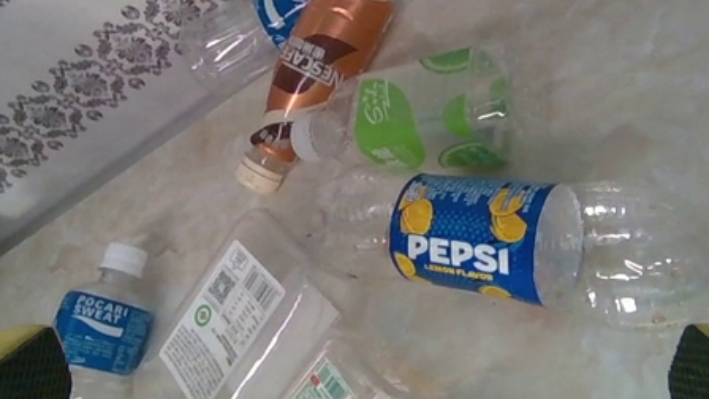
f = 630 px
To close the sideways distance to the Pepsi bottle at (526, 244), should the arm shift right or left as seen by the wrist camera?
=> right
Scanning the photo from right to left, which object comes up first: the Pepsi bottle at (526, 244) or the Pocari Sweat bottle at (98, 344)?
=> the Pepsi bottle
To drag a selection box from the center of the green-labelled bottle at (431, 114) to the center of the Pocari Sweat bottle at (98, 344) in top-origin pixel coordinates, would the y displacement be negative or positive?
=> positive
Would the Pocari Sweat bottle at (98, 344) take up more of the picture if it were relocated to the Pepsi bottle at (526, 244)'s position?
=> yes
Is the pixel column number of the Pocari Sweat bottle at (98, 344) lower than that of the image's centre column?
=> yes
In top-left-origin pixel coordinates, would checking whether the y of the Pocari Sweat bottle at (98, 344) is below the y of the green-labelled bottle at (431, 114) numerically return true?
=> no
